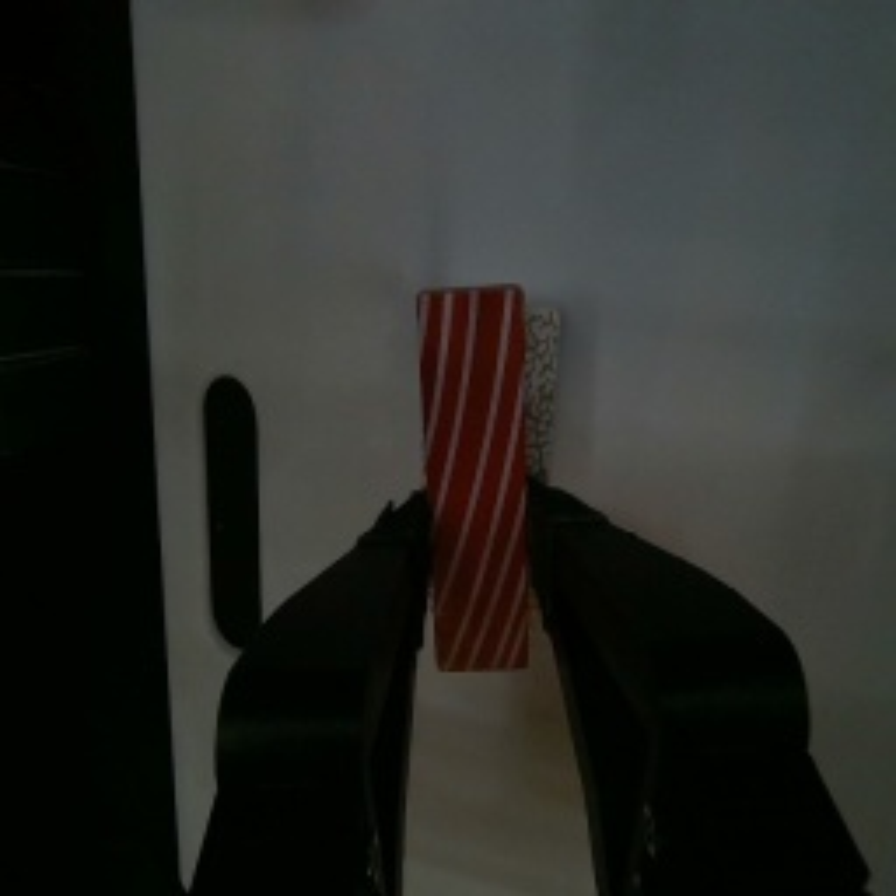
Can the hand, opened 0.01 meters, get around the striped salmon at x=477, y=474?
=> no
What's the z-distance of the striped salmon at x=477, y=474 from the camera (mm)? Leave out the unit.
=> 129
